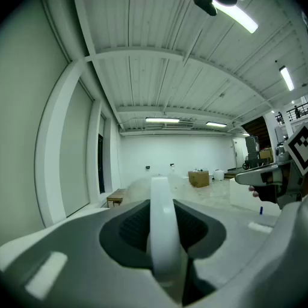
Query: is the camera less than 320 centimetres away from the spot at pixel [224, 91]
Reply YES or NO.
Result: YES
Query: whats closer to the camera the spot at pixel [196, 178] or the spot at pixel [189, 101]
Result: the spot at pixel [189, 101]
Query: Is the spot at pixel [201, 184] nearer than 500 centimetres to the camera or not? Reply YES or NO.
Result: YES
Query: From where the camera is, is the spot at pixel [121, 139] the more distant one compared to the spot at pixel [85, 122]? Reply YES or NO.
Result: YES
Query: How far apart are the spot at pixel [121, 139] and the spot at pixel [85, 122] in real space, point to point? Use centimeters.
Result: about 221 centimetres
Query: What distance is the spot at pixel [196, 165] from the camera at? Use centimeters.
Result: about 391 centimetres
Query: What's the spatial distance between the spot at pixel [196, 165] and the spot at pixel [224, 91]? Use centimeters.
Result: about 310 centimetres
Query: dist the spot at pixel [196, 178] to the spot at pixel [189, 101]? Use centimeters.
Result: about 275 centimetres
